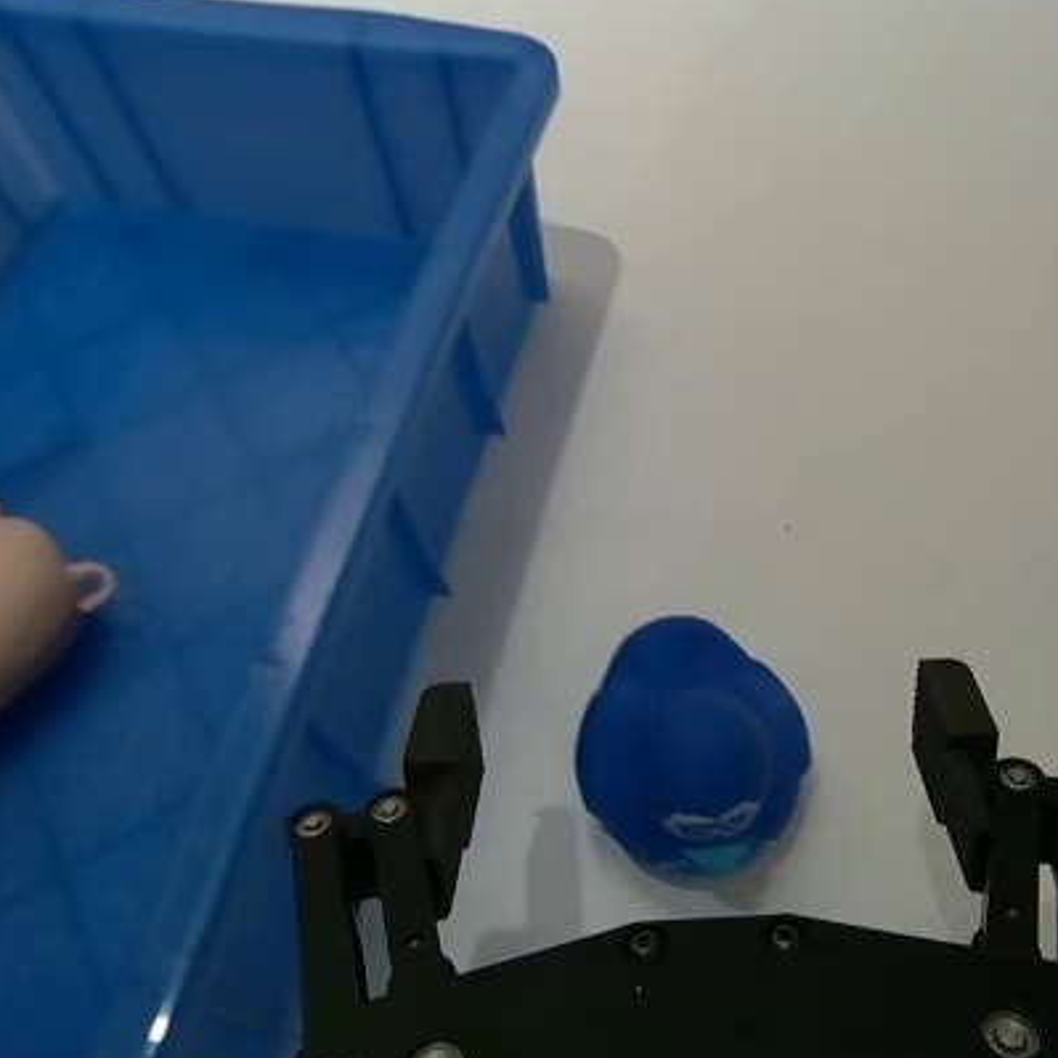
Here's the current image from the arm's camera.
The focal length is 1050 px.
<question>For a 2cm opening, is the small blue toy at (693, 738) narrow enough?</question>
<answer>No</answer>
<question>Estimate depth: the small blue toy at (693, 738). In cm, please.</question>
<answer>18.9</answer>
